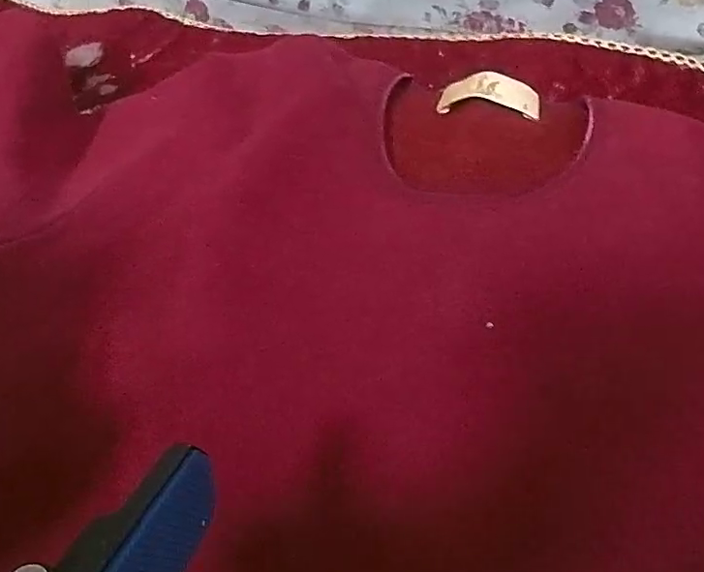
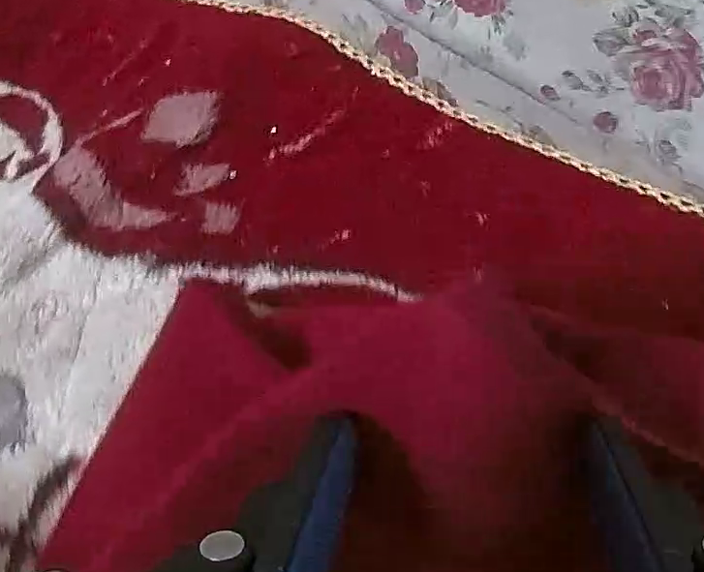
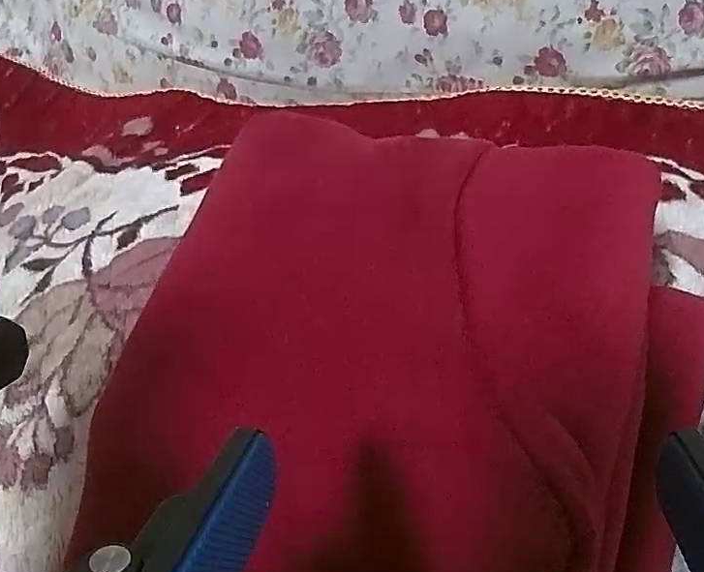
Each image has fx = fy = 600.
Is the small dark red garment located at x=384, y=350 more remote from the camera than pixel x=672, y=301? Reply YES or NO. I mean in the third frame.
NO
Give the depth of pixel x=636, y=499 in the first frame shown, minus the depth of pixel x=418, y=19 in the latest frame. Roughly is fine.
-290 millimeters
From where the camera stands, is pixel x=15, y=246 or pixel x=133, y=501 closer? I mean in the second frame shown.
pixel x=133, y=501
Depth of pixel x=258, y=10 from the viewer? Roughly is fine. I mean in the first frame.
379 millimeters
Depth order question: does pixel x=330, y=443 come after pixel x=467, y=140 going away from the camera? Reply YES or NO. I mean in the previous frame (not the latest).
NO
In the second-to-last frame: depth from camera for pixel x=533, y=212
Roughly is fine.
191 millimeters
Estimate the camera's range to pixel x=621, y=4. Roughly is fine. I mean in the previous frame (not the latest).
164 millimeters
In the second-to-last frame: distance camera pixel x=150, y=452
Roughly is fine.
128 millimeters
